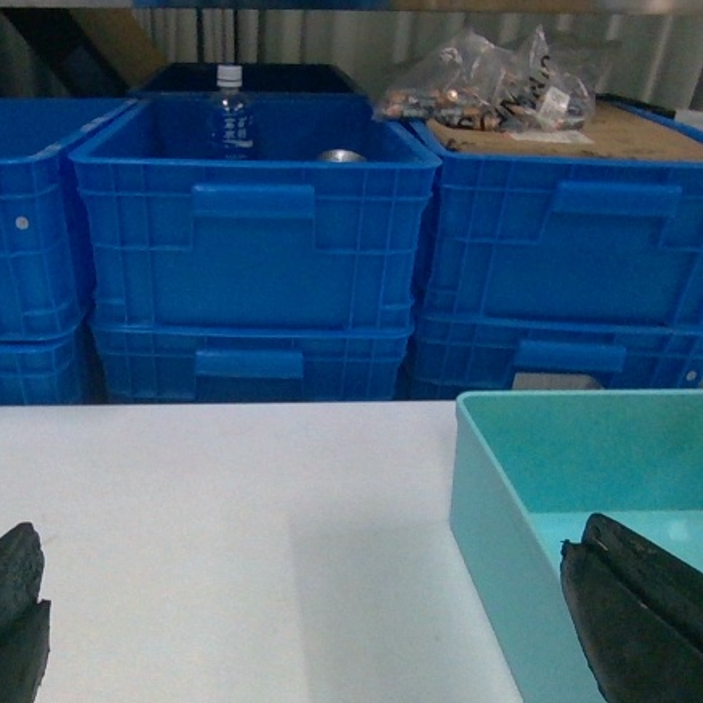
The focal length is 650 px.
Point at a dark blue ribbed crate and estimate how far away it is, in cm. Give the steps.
Pixel: (549, 239)
Endpoints: (574, 320), (585, 160)
Size in the image = √((585 - 574)² + (320 - 160)²) = 160 px
Real size ≈ 15.6 cm
Distance = focal length × real size / size in the image = 650 × 15.6 / 160 = 63.4 cm
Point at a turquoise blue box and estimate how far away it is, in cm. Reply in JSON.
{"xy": [660, 461], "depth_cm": 44.7}
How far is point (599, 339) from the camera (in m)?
0.647
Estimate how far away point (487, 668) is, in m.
0.361
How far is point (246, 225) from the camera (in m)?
0.566
